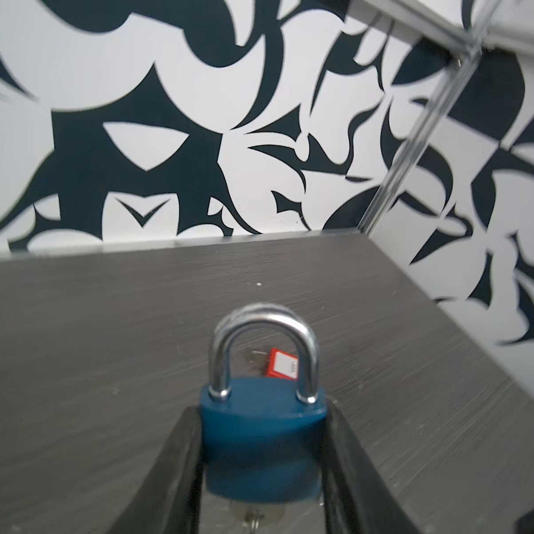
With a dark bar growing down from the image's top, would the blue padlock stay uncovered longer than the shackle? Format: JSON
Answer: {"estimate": "yes"}
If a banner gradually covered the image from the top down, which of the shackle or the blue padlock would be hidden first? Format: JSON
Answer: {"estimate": "the shackle"}
